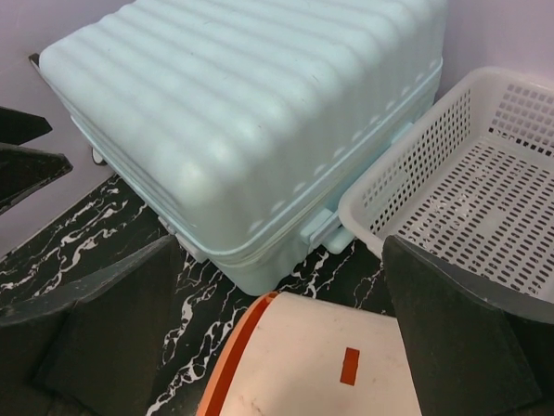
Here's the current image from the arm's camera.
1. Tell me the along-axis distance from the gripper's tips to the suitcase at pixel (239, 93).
Roughly 21.1 cm
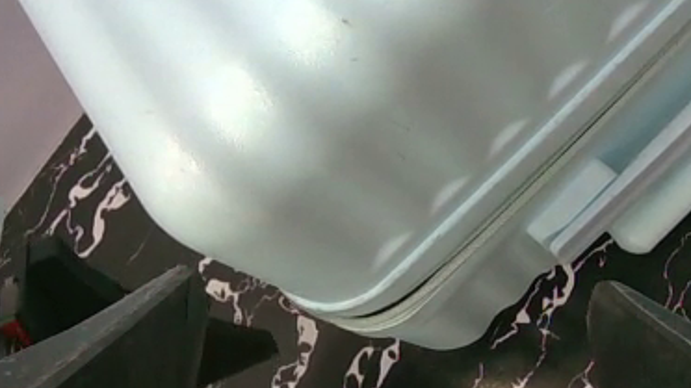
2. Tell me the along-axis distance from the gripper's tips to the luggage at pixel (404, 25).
Roughly 9.1 cm
